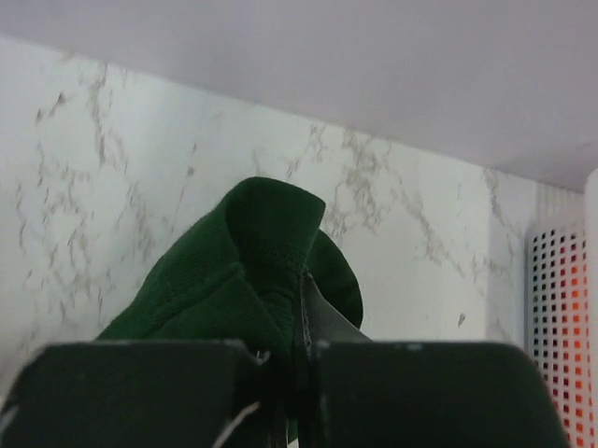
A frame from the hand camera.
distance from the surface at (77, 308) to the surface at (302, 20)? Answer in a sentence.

The actual distance between the surface at (77, 308) and the surface at (302, 20) is close to 28.7 centimeters.

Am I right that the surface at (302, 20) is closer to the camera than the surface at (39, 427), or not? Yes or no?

no

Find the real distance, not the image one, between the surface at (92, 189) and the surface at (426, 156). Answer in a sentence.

Between the surface at (92, 189) and the surface at (426, 156), the distance is 33.8 centimeters.

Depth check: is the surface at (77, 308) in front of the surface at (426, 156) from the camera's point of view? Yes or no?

yes

